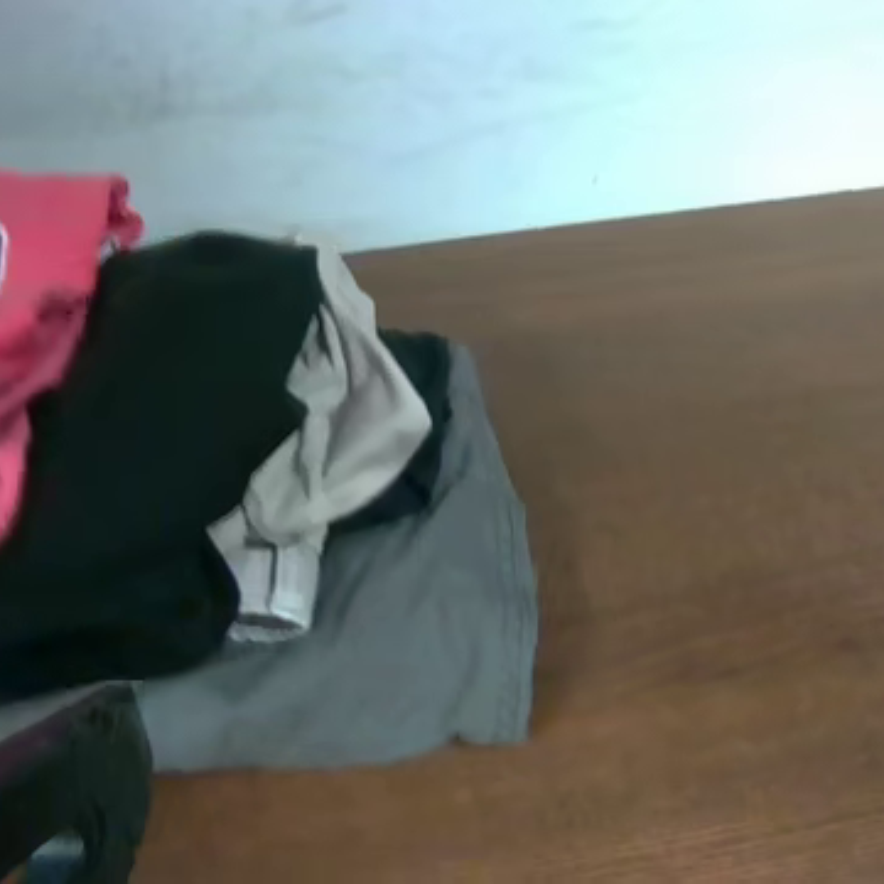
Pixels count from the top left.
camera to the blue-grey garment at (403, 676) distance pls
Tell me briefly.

Its depth is about 0.277 m.

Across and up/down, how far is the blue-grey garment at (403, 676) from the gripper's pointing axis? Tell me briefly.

Shift 0.047 m left and 0.122 m down.

